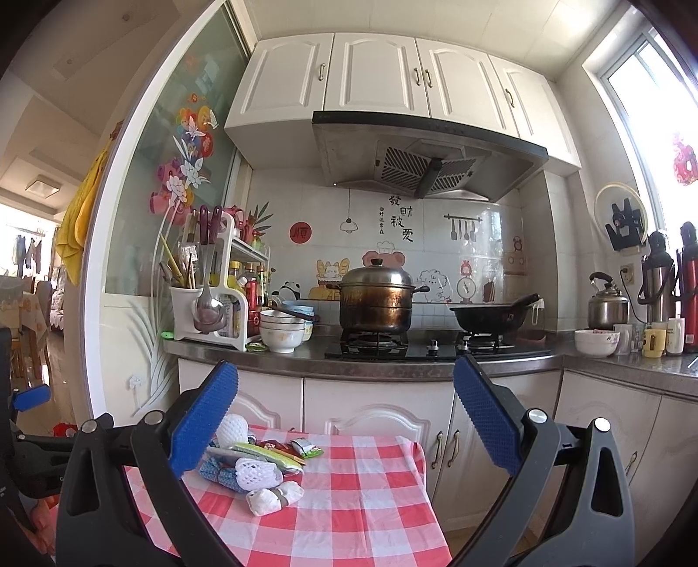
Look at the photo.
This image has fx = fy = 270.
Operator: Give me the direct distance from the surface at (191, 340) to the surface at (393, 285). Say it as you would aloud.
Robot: Sixty-four centimetres.
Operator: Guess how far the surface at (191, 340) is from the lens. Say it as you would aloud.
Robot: Sixty-eight centimetres.
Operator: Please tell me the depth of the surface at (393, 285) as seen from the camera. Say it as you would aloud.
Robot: Eighty-four centimetres.
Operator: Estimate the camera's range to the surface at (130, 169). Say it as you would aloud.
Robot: Fifty centimetres.
